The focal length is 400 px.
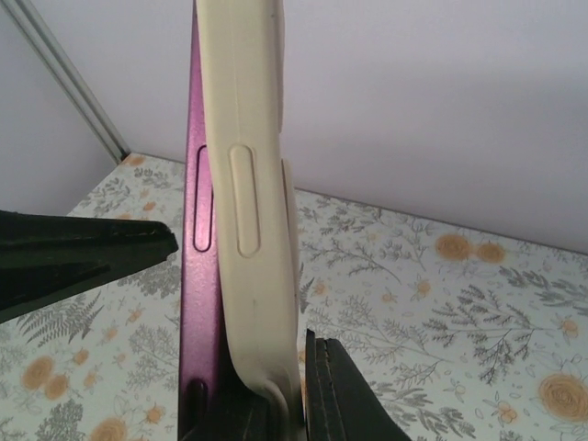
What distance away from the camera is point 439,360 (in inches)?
15.16

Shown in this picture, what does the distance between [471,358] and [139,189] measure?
561mm

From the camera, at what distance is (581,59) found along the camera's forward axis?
298mm

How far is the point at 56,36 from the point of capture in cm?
61.7

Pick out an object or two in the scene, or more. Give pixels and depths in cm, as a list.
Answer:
- purple phone [197,303]: 6.5 cm
- case [254,202]: 5.9 cm

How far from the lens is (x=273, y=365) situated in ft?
0.209

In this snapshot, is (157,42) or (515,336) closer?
(515,336)

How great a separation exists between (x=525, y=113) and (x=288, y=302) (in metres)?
0.368

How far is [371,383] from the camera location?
15.16 inches

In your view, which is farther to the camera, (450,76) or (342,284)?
(342,284)

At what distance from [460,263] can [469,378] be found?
0.131 m

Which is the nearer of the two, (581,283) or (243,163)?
(243,163)

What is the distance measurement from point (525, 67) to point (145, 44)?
0.453 m

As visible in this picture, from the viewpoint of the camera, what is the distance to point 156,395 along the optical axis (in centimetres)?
42.4

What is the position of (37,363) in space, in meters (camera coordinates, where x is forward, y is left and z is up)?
(0.485, 0.324, -0.180)

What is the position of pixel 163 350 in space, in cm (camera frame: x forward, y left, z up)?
(45.9, 15.3, -15.3)

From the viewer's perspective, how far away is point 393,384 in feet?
1.246

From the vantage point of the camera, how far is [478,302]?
0.414 m
